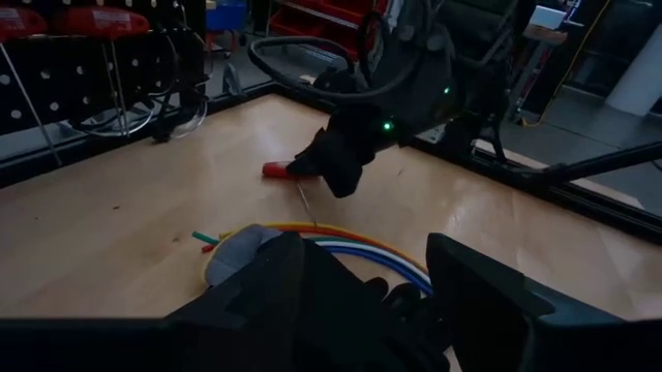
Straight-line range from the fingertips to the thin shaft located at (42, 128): 375 mm.
